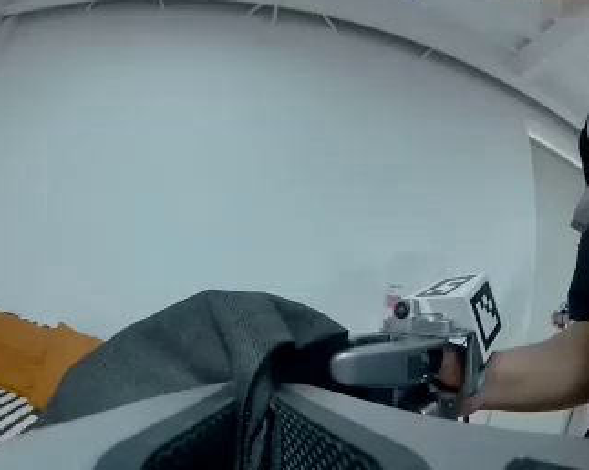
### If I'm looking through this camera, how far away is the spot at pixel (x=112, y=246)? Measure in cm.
Approx. 116.3 centimetres.

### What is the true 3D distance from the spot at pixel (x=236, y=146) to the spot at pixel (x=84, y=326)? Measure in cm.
Approx. 120.0 centimetres.

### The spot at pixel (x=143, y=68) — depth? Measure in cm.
Approx. 130.1 centimetres.

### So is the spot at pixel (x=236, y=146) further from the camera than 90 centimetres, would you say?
Yes.

